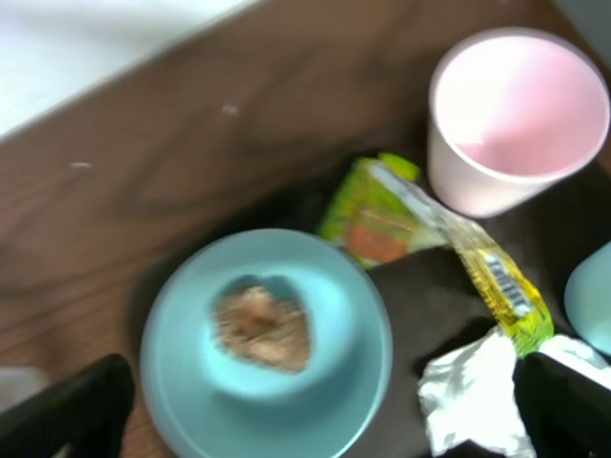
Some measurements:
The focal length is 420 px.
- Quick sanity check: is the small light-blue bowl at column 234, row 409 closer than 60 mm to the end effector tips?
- no
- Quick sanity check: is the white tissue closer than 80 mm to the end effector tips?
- no
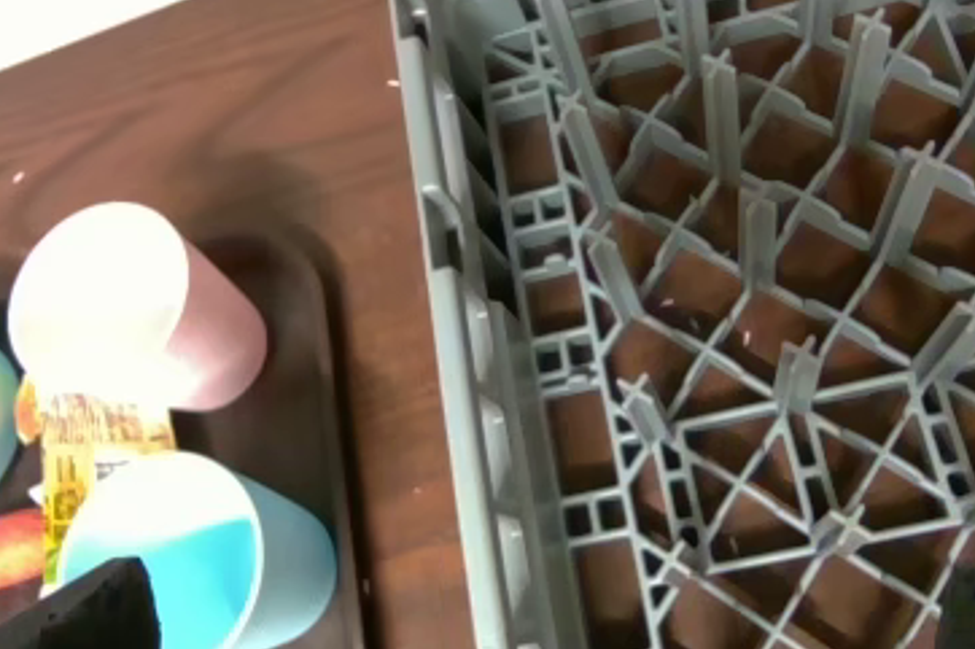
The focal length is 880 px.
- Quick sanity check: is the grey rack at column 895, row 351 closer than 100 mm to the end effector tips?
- no
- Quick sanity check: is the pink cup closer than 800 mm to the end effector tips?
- yes
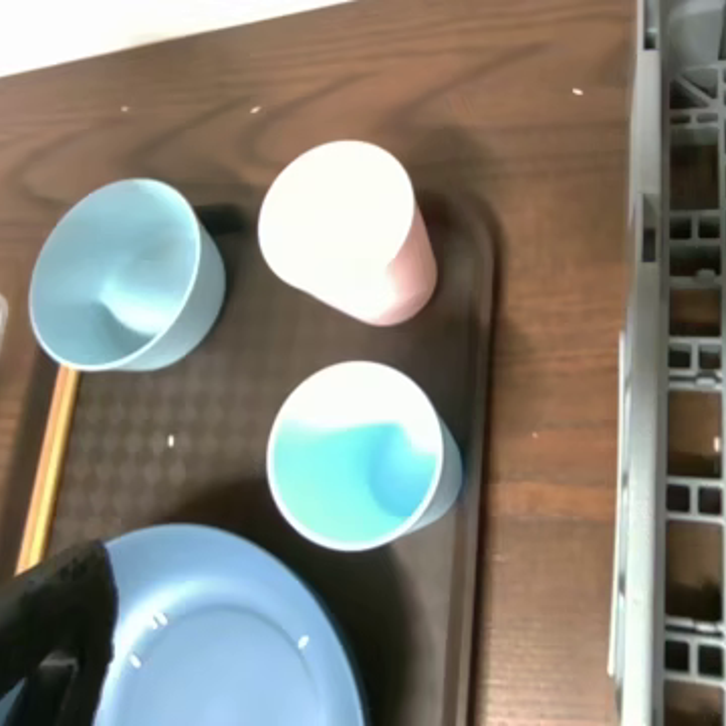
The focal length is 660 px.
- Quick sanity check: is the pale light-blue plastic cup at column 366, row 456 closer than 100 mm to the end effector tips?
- no
